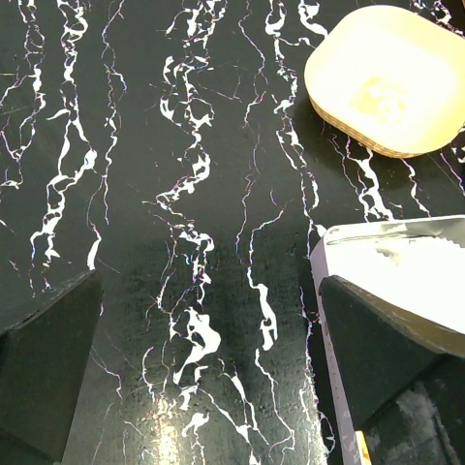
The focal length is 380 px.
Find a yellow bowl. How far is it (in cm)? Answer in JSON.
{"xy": [394, 79], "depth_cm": 36.8}
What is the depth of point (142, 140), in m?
0.360
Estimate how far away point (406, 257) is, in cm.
28.2
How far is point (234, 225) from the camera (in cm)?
32.8
